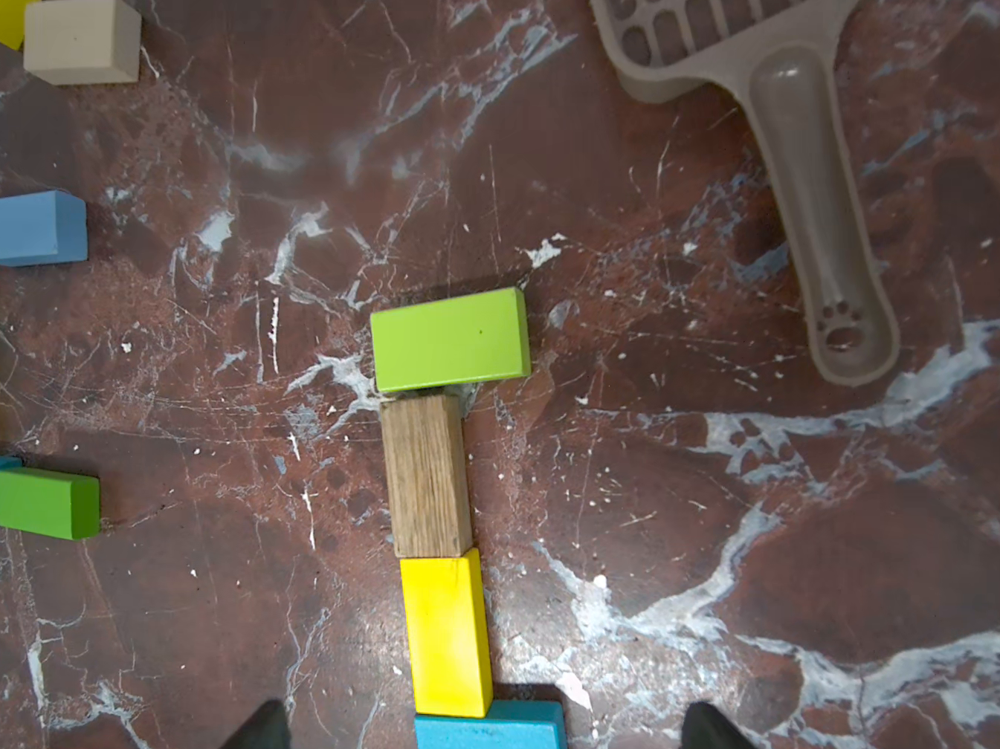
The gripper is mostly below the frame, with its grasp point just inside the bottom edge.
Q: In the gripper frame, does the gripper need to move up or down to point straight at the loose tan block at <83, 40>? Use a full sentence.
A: In the gripper's frame, pointing straight at the loose tan block at <83, 40> requires the gripper to move up.
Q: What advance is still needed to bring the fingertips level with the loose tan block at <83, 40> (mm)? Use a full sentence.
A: Measured along the approach axis, the fingertips are short of the loose tan block at <83, 40> by 224 millimetres.
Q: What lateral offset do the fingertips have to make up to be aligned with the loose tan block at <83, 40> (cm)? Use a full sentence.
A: Relative to the jaws, the side-to-side position of the loose tan block at <83, 40> is 19 centimetres to the left.
